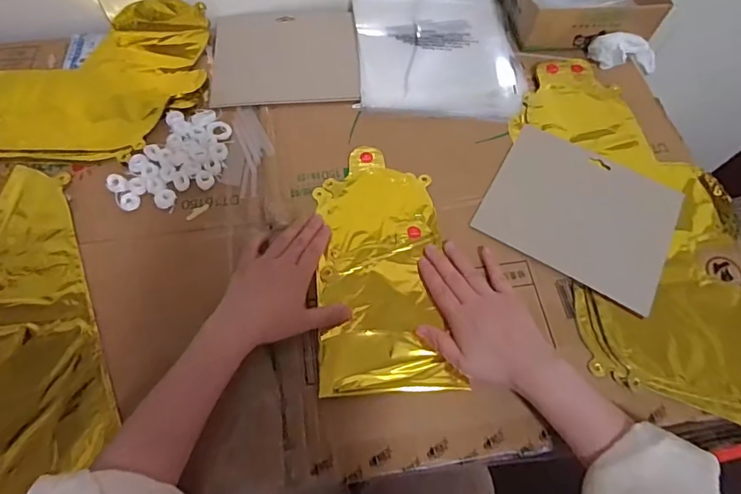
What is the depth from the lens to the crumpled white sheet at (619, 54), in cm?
64.2
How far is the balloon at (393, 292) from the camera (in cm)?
51.0
